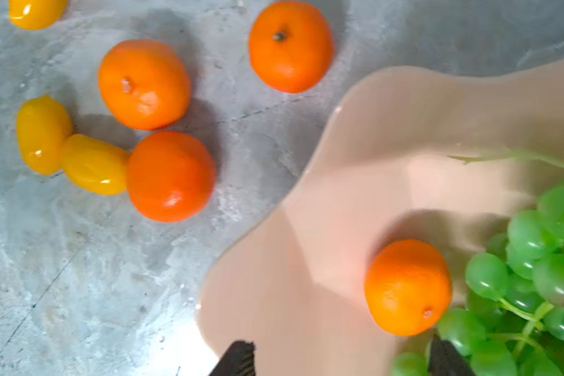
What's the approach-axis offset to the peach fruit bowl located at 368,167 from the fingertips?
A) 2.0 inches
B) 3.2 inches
B
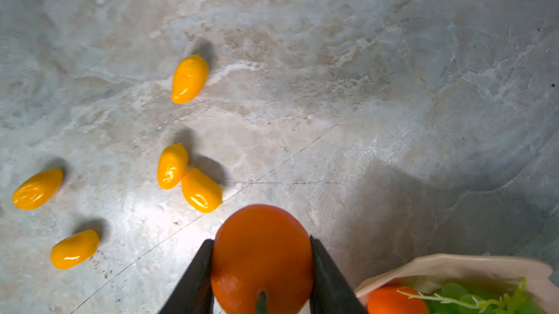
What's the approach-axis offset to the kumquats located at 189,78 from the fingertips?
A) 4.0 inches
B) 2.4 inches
A
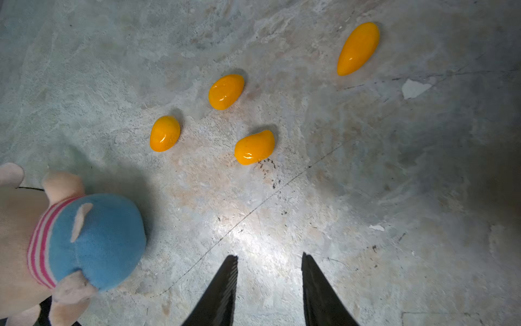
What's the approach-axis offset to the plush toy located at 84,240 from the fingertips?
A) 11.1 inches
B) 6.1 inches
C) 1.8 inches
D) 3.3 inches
C
